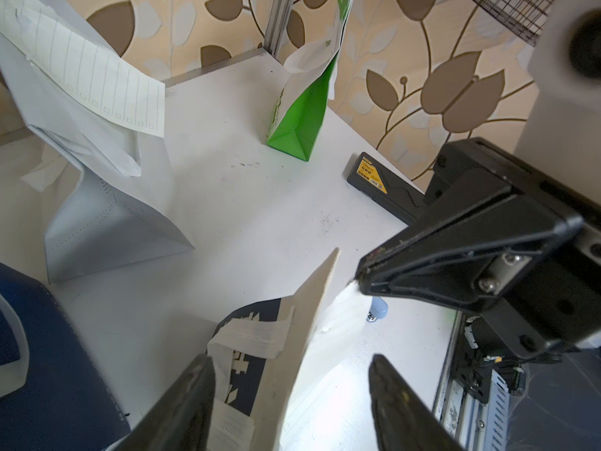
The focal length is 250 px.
depth to the spot at x=489, y=87 = 527mm.
range to the spot at x=228, y=71 = 578mm.
depth reading for the spot at x=334, y=115 = 649mm.
spatial distance the spot at x=399, y=273 to the spot at x=121, y=20 = 528mm.
the spot at x=392, y=345 / the spot at x=334, y=115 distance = 506mm.
the spot at x=399, y=273 depth estimate = 130mm.
the spot at x=290, y=153 depth value = 522mm.
measured depth of the spot at x=121, y=20 = 383mm.
